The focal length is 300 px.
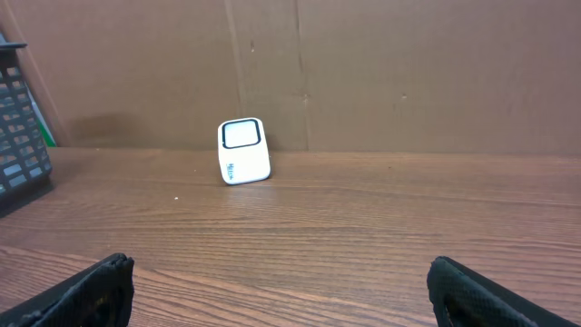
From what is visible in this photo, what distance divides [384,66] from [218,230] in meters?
0.409

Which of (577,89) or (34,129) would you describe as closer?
(577,89)

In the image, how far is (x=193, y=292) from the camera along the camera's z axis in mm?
329

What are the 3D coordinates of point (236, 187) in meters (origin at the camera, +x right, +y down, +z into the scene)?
(-0.094, 0.046, 0.540)

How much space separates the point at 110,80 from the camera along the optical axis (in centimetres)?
74.2

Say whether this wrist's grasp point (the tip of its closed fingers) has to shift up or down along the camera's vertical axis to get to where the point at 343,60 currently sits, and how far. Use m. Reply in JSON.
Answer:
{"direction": "up", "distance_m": 0.229}

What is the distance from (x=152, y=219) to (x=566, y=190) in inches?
24.70

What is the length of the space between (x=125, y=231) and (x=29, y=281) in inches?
4.74

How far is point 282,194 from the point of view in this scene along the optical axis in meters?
0.499

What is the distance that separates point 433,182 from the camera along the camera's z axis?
48.5 cm

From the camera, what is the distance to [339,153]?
0.627 m

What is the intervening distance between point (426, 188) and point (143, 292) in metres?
0.423

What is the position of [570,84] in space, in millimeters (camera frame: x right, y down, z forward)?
(460, -126, 476)

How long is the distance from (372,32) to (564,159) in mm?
399

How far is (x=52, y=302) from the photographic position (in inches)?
2.51

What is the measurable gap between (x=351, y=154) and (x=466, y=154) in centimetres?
21.6

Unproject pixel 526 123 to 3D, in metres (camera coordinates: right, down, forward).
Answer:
(0.424, -0.070, 0.517)

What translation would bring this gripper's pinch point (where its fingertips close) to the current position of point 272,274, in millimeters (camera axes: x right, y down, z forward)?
(-17, 95, 245)

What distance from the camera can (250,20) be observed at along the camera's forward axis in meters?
0.576

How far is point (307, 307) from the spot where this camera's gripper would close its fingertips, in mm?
230

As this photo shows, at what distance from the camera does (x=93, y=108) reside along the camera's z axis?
80.0 centimetres

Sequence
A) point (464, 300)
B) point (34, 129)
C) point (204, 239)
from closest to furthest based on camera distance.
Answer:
point (464, 300)
point (204, 239)
point (34, 129)

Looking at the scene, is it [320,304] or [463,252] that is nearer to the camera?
[320,304]

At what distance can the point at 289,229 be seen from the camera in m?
0.412

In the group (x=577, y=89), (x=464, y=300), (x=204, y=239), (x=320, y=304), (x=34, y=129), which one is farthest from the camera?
(x=34, y=129)

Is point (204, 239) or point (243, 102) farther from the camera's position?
point (243, 102)

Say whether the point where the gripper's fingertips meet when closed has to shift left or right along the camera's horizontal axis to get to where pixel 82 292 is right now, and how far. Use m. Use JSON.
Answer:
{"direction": "left", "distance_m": 0.050}
